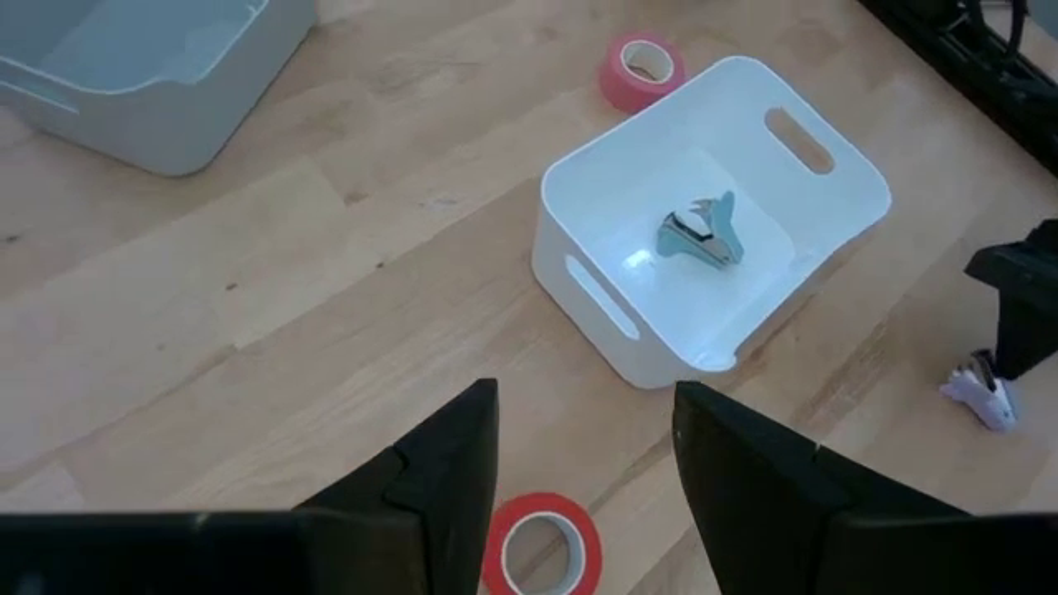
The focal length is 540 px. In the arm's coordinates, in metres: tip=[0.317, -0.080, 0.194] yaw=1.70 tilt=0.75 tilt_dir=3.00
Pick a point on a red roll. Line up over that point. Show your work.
Red roll: pixel (541, 542)
Where the gripper would land: (463, 468)
Error right in the image ≈ 0.043 m
Error up in the image ≈ -0.039 m
Image right, in the arm's axes = (cos(yaw), sin(yaw)) = (cos(1.70), sin(1.70)) = (-0.129, 0.992)
Image up, in the arm's axes = (-sin(yaw), cos(yaw)) = (-0.992, -0.129)
Move = error right · image right + error up · image up = 0.043 · (-0.129, 0.992) + (-0.039) · (-0.992, -0.129) = (0.033, 0.048) m
Goal = tip + move = (0.317, -0.080) + (0.033, 0.048) = (0.350, -0.032) m
Length of the move = √(0.033² + 0.048²) = 0.058 m
Lined up already (within 0.02 m)? 0.058 ≥ 0.02, so no
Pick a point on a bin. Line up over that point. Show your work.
Bin: pixel (615, 324)
Where the gripper would land: (463, 468)
Error right in the image ≈ 0.073 m
Error up in the image ≈ 0.072 m
Image right, in the arm's axes = (cos(yaw), sin(yaw)) = (cos(1.70), sin(1.70)) = (-0.129, 0.992)
Image up, in the arm's axes = (-sin(yaw), cos(yaw)) = (-0.992, -0.129)
Move = error right · image right + error up · image up = 0.073 · (-0.129, 0.992) + 0.072 · (-0.992, -0.129) = (-0.081, 0.063) m
Goal = tip + move = (0.317, -0.080) + (-0.081, 0.063) = (0.236, -0.017) m
Length of the move = √((-0.081)² + 0.063²) = 0.103 m
Lined up already (within 0.02 m)? 0.103 ≥ 0.02, so no
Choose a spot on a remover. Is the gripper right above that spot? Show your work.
Remover: pixel (700, 235)
Where the gripper would land: (463, 468)
Error right in the image ≈ 0.150 m
Error up in the image ≈ 0.150 m
Image right, in the arm's axes = (cos(yaw), sin(yaw)) = (cos(1.70), sin(1.70)) = (-0.129, 0.992)
Image up, in the arm's axes = (-sin(yaw), cos(yaw)) = (-0.992, -0.129)
Move = error right · image right + error up · image up = 0.150 · (-0.129, 0.992) + 0.150 · (-0.992, -0.129) = (-0.168, 0.129) m
Goal = tip + move = (0.317, -0.080) + (-0.168, 0.129) = (0.149, 0.049) m
Length of the move = √((-0.168)² + 0.129²) = 0.212 m
Lined up (within 0.02 m)? 0.212 ≥ 0.02, so no
